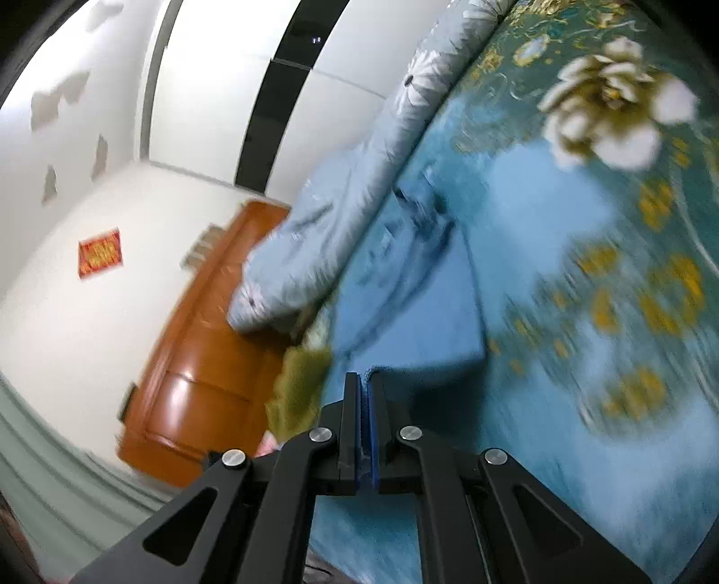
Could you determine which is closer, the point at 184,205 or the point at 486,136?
the point at 486,136

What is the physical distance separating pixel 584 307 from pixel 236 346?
1164 mm

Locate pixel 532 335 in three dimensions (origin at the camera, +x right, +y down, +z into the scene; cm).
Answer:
(10.1, 1.6, 13.7)

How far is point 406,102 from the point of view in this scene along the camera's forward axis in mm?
454

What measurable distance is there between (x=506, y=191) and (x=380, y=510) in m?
0.30

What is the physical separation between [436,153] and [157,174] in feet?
7.77

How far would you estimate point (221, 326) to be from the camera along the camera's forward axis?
1.09m

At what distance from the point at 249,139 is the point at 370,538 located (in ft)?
7.12

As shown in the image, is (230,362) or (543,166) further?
(230,362)

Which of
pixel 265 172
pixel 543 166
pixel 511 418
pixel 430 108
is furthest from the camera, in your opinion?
pixel 265 172

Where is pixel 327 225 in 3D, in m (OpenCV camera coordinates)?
(-0.093, -0.255, 0.810)

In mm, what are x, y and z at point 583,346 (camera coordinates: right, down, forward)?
(111, 18, 102)

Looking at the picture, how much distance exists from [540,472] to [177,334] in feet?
4.14

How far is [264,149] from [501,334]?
81.27 inches

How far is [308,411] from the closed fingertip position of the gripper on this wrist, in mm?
474

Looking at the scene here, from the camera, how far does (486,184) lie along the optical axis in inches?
9.04

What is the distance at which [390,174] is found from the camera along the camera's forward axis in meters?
0.57

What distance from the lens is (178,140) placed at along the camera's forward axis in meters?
1.55

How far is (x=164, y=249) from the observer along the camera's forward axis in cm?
136.9

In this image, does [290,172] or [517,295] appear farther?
[290,172]

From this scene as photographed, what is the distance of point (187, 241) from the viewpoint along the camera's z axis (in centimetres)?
147.5

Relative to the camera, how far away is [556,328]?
12.2 cm

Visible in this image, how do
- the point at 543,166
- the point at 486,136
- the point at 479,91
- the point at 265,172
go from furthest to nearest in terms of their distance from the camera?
the point at 265,172 → the point at 479,91 → the point at 486,136 → the point at 543,166

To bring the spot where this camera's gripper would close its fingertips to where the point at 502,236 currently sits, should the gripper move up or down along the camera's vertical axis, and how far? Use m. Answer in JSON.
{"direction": "up", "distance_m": 0.094}

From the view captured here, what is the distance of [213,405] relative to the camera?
0.90 m

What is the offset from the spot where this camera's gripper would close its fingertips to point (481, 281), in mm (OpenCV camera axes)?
(96, -58, 73)

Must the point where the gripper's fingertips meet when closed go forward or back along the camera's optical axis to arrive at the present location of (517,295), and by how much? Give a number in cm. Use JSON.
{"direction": "forward", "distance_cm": 3.0}
